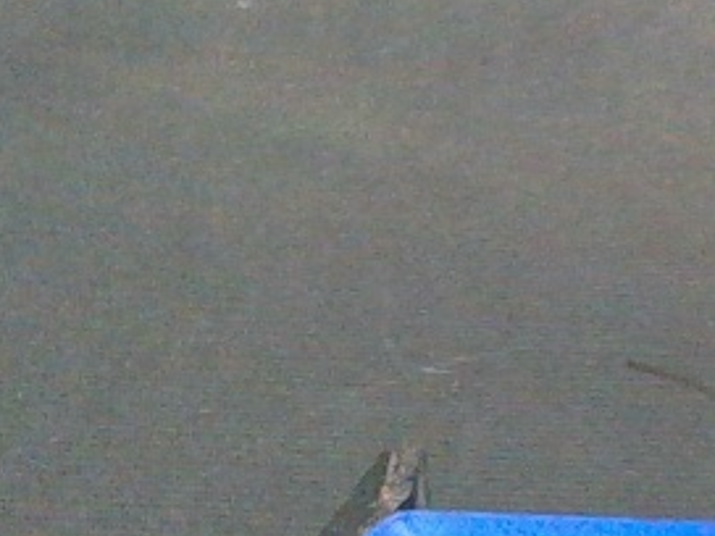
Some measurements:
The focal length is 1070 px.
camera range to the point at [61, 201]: 0.426 metres
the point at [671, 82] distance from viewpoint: 0.428 metres
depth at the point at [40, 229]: 0.416 metres
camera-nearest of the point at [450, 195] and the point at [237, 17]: the point at [450, 195]
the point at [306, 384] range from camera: 0.340 metres
